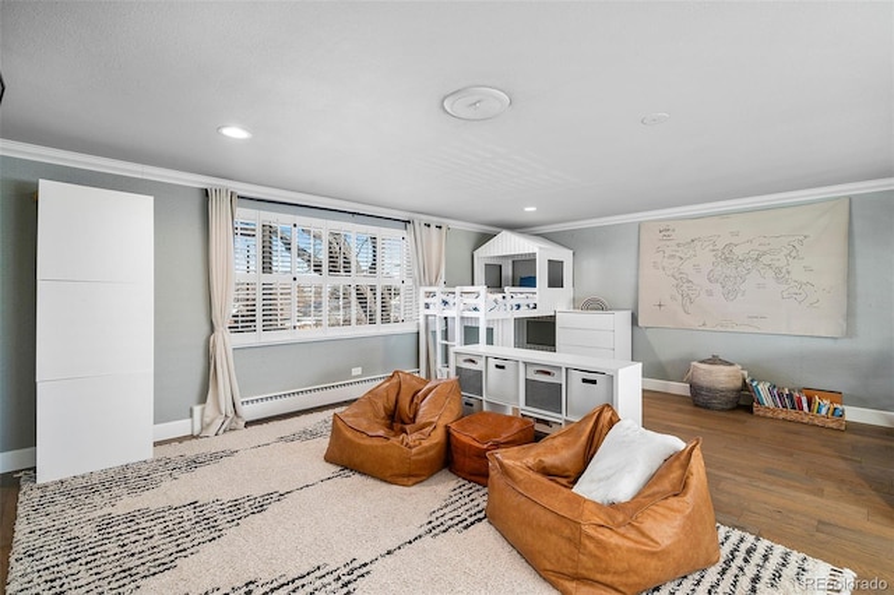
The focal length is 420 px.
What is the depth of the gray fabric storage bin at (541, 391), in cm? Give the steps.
Edge pixels: (543, 364), (543, 411)
Real size ≈ 33.1 cm
Size in pixels = 411 − 364 = 47 px
Depth = focal length × real size / size in pixels = 420 × 33.1 / 47 = 295.8 cm
